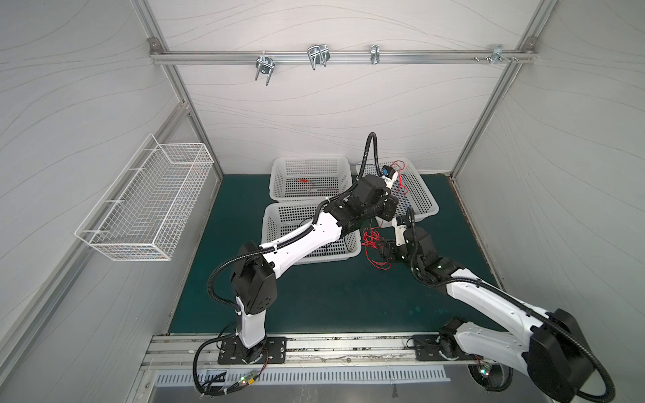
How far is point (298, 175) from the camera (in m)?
1.227
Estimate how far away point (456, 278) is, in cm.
56.2
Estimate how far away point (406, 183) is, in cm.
117.6
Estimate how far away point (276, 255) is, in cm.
48.2
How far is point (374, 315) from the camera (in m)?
0.839
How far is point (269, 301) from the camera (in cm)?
49.6
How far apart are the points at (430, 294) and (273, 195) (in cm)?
70.9
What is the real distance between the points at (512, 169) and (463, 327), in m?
0.600
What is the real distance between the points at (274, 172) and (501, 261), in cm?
100.9
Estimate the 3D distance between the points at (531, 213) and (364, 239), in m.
0.556
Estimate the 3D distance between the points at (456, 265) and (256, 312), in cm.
47.7
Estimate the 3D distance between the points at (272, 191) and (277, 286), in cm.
62.8
